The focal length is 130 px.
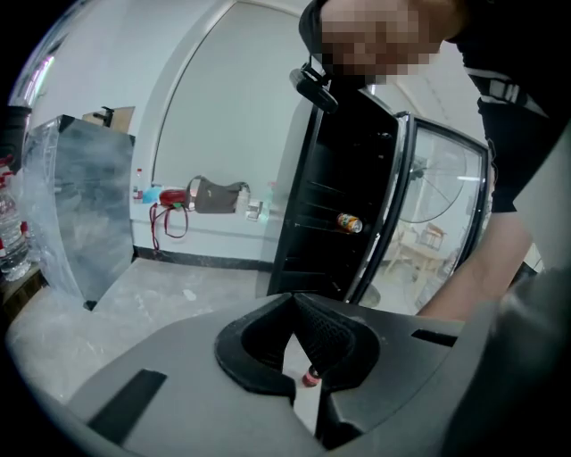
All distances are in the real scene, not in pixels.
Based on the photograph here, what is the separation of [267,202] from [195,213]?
0.550m

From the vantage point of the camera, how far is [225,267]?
3.235 feet

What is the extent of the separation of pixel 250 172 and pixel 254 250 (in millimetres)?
625

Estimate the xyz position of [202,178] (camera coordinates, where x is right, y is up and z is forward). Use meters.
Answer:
(-0.561, 0.321, 0.771)

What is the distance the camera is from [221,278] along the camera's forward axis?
84.8 centimetres

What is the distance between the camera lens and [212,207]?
34.23 inches

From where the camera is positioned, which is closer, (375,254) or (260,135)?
(375,254)

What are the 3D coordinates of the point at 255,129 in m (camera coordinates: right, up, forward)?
(-0.247, 0.762, 0.897)

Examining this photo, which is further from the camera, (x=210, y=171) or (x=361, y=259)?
(x=210, y=171)

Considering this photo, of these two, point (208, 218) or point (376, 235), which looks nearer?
point (376, 235)

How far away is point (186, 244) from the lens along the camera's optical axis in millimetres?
834

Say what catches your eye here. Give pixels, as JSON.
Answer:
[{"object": "open black fridge", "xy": [335, 214]}, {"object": "grey panel", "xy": [80, 214]}, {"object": "cap", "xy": [309, 378]}]

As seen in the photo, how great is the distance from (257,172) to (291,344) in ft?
3.757

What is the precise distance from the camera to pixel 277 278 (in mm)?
424

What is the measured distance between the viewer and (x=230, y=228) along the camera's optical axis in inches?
36.91

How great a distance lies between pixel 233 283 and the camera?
2.754 ft

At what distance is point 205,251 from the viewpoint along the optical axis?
910 millimetres

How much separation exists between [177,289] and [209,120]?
1183 millimetres
